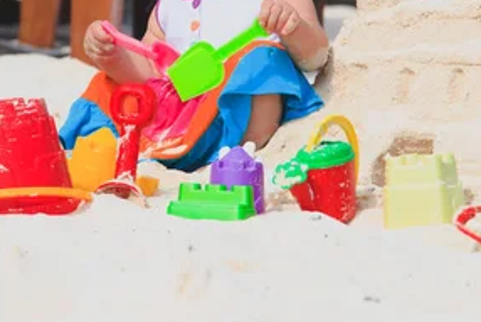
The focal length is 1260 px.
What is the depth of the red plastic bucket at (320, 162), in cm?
217.8
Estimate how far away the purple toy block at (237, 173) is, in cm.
217.4
